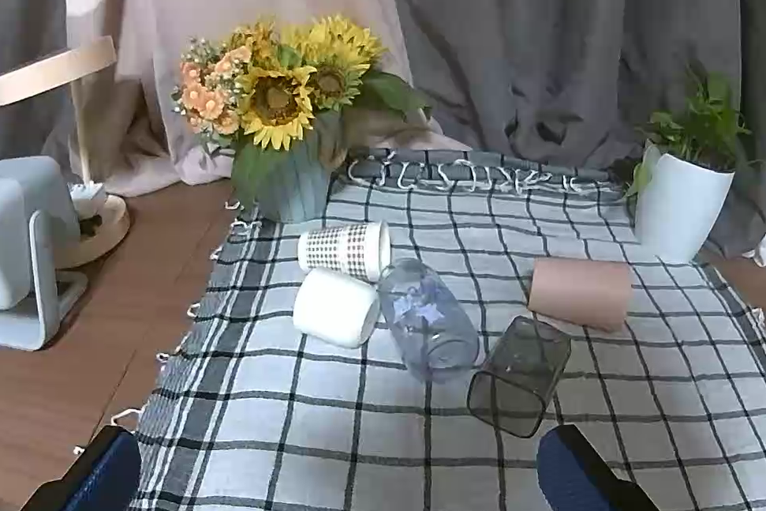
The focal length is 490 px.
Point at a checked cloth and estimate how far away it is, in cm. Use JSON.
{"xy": [333, 491], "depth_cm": 35.0}
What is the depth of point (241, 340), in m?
0.486
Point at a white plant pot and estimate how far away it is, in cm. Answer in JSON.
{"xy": [683, 195], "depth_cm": 51.5}
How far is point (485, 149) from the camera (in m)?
0.743
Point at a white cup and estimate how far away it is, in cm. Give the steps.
Location: (337, 309)
Endpoints: (296, 293), (376, 323)
Size in pixels = √((376 − 296)² + (323 − 293)²) = 85 px
Actual size ≈ 7.9 cm
Depth = focal length × actual size ÷ size in pixels = 490 × 7.9 ÷ 85 = 45.5 cm
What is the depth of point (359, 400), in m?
0.422
